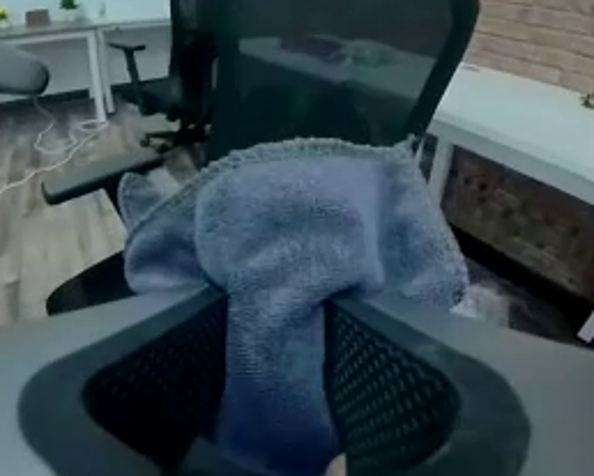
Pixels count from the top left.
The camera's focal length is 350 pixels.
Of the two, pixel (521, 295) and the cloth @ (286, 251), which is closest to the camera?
That's the cloth @ (286, 251).
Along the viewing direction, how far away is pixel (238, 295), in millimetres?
Its depth is about 105 mm.
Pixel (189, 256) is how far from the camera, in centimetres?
Estimated at 11.5 cm.
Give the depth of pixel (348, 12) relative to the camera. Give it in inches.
18.7 in.
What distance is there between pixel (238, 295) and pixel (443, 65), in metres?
I'd say 0.481 m.
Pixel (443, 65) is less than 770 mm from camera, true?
Yes
